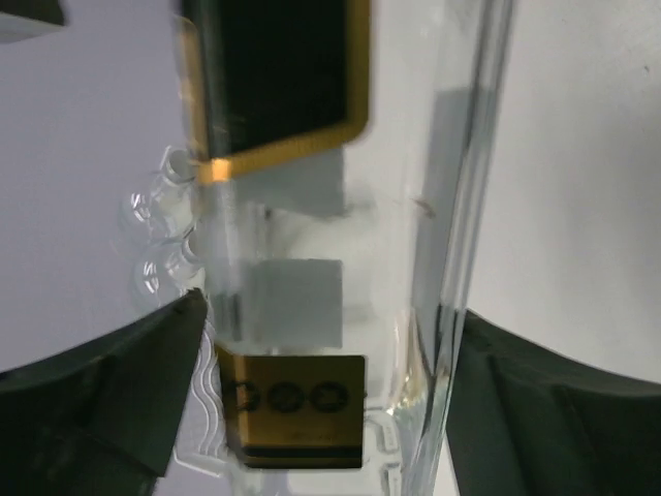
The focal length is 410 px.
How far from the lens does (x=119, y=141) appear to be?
27.50 inches

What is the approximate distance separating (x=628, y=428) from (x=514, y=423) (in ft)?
0.106

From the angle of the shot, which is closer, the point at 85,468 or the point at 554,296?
the point at 85,468

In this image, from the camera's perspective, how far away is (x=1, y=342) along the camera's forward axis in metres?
0.562

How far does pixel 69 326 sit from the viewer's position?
608 mm

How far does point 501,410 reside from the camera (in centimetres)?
8.7

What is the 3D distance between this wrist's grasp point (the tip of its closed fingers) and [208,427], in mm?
573

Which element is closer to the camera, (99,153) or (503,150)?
(503,150)

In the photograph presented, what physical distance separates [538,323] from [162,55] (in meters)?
0.806

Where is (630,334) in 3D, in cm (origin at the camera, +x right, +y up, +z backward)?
(16.5, -4.5, -22.2)

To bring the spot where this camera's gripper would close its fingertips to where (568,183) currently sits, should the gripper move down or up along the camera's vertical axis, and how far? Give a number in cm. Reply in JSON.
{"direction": "up", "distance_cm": 6.1}

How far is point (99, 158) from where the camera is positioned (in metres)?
0.676

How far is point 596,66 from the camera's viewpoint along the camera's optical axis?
0.750 feet

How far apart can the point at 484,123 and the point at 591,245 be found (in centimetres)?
11.1

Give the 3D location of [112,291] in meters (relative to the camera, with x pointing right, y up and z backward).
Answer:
(-0.356, -0.063, -0.647)

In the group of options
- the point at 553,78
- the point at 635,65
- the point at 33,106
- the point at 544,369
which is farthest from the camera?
the point at 33,106

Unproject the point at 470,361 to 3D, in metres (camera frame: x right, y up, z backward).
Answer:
(0.036, -0.028, -0.106)

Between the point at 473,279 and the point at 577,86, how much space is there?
0.468ft

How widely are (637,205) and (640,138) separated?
0.035 metres

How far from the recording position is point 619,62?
220 mm

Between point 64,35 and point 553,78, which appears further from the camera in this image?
point 64,35

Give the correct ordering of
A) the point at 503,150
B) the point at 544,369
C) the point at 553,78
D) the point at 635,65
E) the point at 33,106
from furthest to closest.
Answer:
the point at 33,106 → the point at 503,150 → the point at 553,78 → the point at 635,65 → the point at 544,369

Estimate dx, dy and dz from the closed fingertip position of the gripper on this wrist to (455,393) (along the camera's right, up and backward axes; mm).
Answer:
(43, -23, 31)

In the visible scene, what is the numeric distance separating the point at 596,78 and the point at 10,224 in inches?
28.72

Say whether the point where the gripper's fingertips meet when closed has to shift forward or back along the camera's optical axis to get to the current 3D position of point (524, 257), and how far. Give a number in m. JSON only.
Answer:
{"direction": "forward", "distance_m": 0.122}

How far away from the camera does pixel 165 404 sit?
11.7cm

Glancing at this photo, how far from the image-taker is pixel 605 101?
226mm
